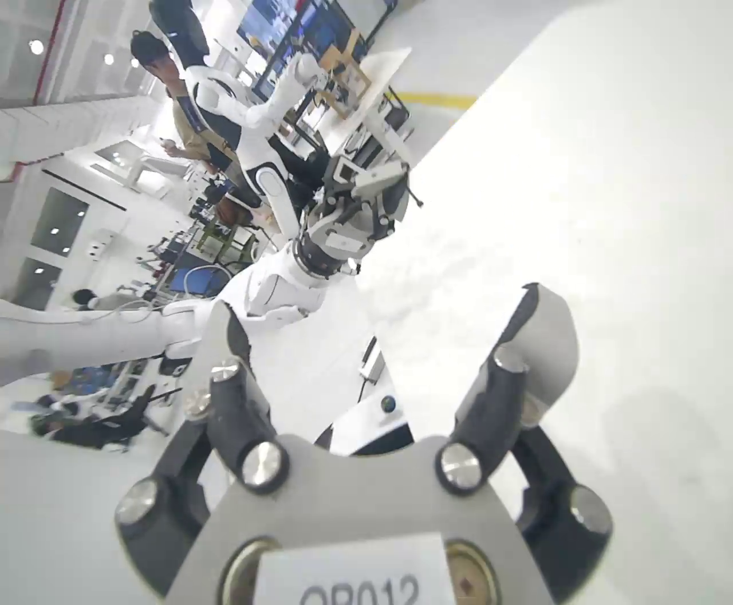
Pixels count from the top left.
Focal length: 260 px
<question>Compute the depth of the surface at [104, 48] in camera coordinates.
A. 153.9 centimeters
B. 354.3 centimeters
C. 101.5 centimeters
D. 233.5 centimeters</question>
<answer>B. 354.3 centimeters</answer>
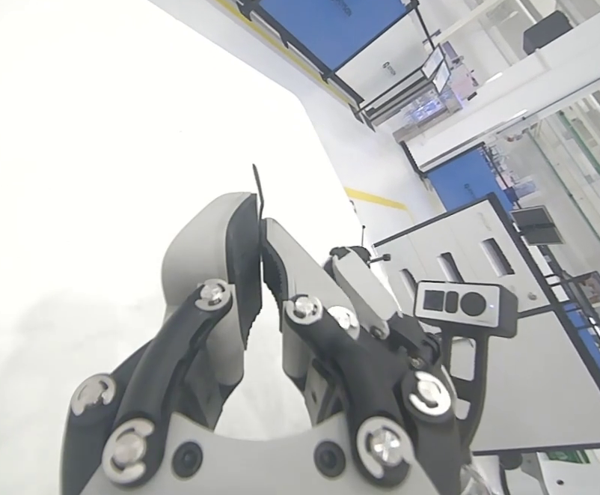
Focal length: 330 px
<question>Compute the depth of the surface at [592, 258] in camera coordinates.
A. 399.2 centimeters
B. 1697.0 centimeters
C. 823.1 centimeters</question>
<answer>A. 399.2 centimeters</answer>
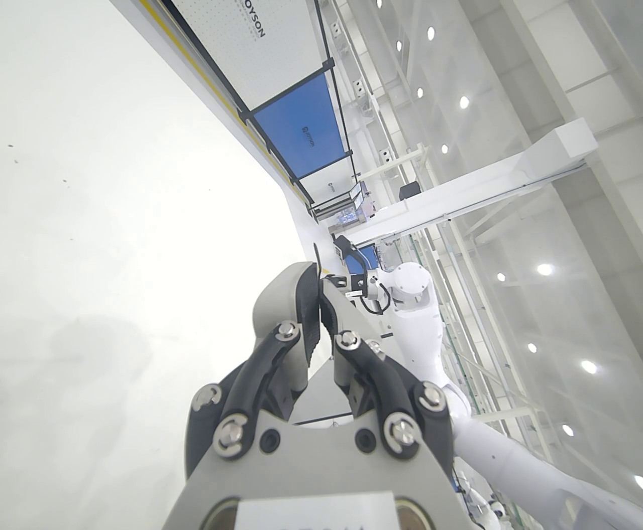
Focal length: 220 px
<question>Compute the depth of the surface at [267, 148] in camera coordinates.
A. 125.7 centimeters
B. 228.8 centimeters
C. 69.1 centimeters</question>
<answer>B. 228.8 centimeters</answer>
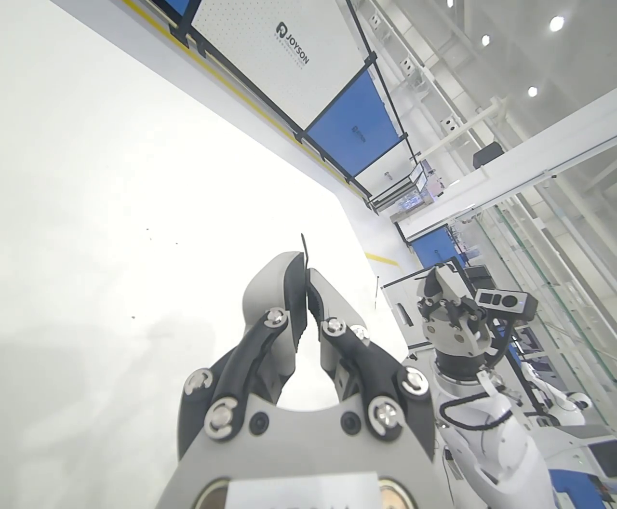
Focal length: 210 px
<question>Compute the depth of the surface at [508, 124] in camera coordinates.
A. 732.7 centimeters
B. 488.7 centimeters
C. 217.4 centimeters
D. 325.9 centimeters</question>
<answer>D. 325.9 centimeters</answer>
